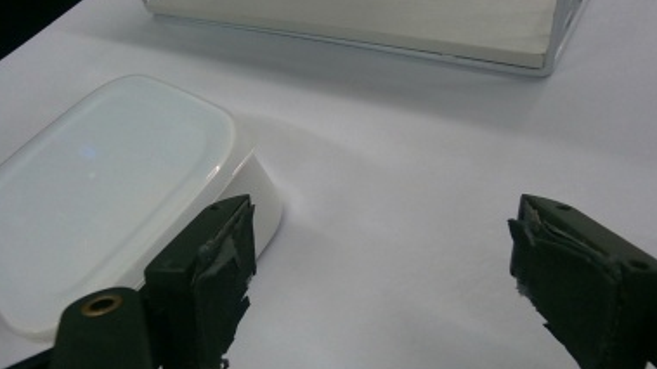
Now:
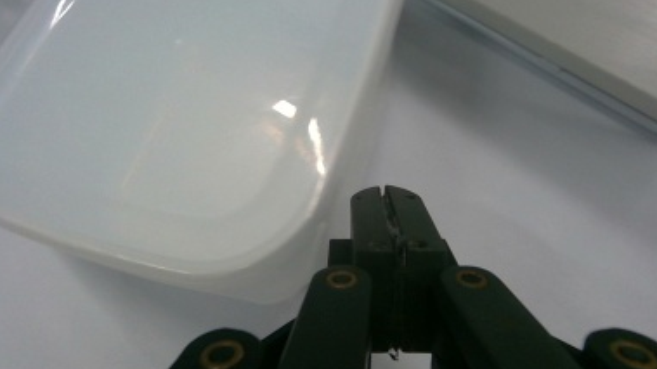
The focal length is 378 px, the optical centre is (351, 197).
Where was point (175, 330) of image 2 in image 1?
hidden
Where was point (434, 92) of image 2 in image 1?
[377, 96]
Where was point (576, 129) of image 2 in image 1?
[477, 89]
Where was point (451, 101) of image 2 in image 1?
[389, 97]
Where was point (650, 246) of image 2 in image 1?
[545, 141]
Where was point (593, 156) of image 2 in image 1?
[493, 101]
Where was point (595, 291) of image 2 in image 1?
[513, 179]
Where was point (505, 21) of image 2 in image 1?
[410, 40]
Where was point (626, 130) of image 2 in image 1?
[511, 80]
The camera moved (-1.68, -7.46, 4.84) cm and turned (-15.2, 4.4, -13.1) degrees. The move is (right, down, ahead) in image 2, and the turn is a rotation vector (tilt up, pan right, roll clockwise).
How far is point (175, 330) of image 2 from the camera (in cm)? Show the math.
Same point in image 1: hidden, so can't triangulate
Estimated depth ≈ 14.3 cm
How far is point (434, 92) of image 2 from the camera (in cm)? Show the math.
Same point in image 1: (377, 96)
Lens distortion: small
Corrected for the turn = (377, 96) rotated by (15.2, -4.4, 13.1) degrees = (386, -14)
Disparity in y = -14 - 92 = -106 px
Pixels from centre = -14 - 197 = -211 px
Depth = (focal length · move down - pixels from centre · move ahead) / disparity = (378 · (-7.46) - (-211) · 4.84) / (-106) = (-2819.88 - (-1021.24)) / (-106) = -1798.64 / (-106) = 17.0 cm
